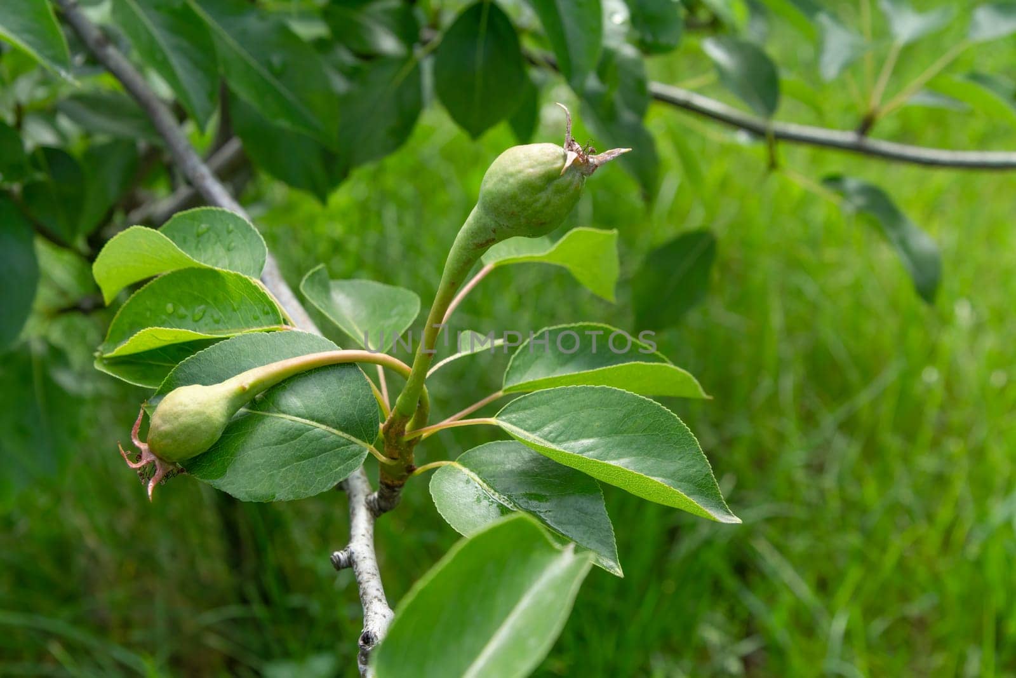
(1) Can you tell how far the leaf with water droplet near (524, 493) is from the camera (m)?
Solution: 0.225 m
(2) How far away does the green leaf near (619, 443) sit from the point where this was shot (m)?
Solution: 0.218 m
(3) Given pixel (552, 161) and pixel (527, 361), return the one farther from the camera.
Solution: pixel (527, 361)
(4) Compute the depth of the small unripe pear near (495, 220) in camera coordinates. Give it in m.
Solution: 0.205 m
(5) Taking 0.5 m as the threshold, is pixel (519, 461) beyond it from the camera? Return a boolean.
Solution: false
